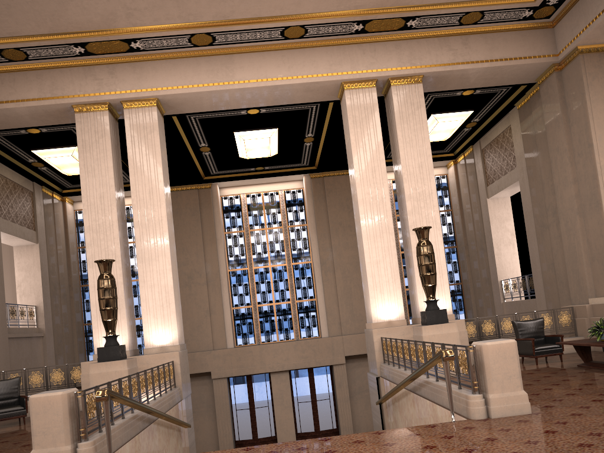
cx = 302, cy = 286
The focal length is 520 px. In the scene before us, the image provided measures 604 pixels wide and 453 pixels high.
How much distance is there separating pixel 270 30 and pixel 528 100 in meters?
6.85

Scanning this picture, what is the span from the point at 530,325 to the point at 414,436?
5.97 m

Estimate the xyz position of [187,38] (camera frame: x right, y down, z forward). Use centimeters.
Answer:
(-232, -502, 1052)

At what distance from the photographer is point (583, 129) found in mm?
11021

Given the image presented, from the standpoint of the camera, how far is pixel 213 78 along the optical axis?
11026 mm

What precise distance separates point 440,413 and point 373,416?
4948 mm

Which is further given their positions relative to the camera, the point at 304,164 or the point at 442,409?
the point at 304,164

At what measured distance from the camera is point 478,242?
56.5 ft

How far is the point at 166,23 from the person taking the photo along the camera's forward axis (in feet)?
33.2

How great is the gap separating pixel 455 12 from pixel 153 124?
6.69 metres

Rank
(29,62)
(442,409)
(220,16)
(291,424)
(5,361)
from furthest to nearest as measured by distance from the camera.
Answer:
(291,424) → (5,361) → (29,62) → (220,16) → (442,409)

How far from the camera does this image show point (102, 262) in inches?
371

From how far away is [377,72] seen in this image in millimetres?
11212

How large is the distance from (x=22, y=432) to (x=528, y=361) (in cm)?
919

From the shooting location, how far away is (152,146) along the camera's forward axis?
1103cm

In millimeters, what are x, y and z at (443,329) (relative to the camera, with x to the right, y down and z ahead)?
(2567, 783, 9405)

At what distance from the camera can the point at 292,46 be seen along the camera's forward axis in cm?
1116

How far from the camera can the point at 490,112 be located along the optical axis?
14536mm

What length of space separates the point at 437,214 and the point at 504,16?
4398 millimetres

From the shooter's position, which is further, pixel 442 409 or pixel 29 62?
pixel 29 62

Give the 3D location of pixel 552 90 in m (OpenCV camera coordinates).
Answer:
(5.67, -4.43, 11.76)

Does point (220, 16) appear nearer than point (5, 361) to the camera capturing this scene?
Yes

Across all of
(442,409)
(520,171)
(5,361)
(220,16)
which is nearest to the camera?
(442,409)
